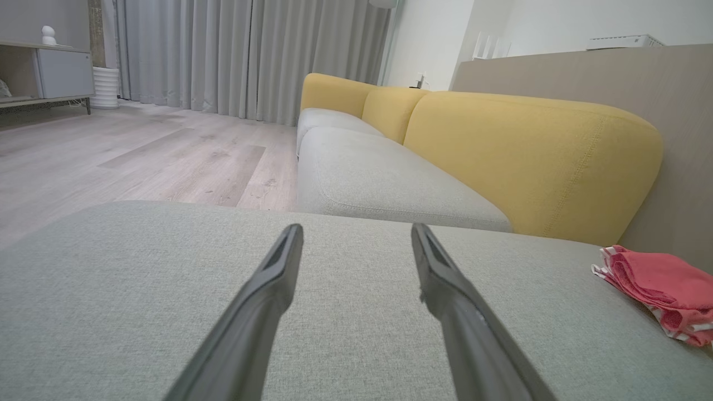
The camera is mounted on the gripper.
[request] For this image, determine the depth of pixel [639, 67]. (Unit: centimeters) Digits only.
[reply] 76.7
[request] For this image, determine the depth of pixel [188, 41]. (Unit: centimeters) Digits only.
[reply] 289.9
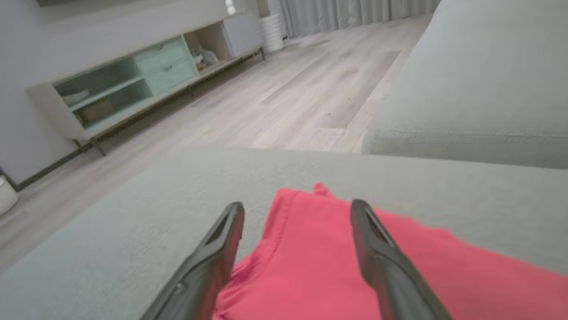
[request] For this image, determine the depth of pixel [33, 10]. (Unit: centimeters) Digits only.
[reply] 163.9
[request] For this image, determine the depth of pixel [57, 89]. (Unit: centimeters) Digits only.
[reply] 171.8
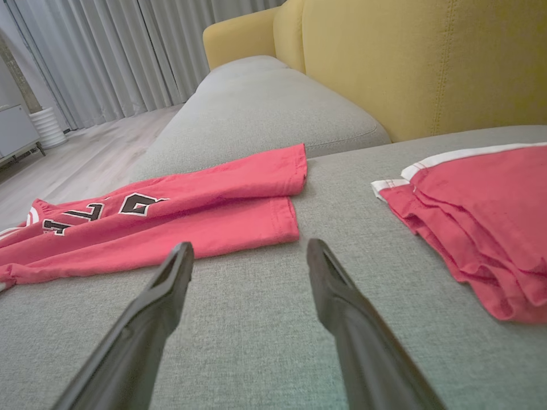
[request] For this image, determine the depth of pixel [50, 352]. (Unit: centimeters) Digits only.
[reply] 16.4
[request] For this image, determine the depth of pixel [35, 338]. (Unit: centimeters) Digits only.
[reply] 17.6
